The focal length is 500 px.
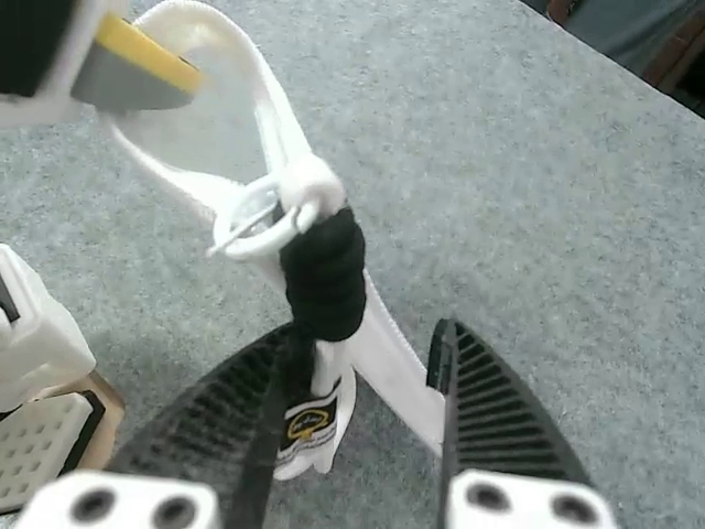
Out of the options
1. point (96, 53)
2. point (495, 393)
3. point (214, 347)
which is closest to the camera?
point (495, 393)

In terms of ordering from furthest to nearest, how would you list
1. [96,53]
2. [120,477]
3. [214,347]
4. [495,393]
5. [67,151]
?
[67,151]
[214,347]
[96,53]
[495,393]
[120,477]

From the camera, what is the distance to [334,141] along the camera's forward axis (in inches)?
15.90

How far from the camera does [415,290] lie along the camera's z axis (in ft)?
1.14

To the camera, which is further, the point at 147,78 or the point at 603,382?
the point at 603,382

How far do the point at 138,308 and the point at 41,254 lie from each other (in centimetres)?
8.0

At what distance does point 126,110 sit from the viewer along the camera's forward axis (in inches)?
5.97

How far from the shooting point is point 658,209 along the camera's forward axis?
396mm

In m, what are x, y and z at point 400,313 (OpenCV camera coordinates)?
(0.037, 0.037, 0.337)

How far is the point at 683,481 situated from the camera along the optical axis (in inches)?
11.79

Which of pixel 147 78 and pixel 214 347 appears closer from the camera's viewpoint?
pixel 147 78

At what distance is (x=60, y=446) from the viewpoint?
0.27 metres

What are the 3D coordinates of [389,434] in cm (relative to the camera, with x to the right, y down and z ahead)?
(2.6, 10.5, 30.0)

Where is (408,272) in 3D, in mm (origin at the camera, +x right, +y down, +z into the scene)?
(44, 10, 352)

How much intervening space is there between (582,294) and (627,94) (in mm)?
220

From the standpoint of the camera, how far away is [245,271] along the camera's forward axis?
1.127 feet

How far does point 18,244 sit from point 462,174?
32.5 centimetres

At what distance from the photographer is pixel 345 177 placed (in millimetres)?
388

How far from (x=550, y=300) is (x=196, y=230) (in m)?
0.25

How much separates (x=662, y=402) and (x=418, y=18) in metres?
0.39

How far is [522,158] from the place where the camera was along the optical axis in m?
0.41

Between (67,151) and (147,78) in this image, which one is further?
(67,151)

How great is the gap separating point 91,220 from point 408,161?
0.24 m
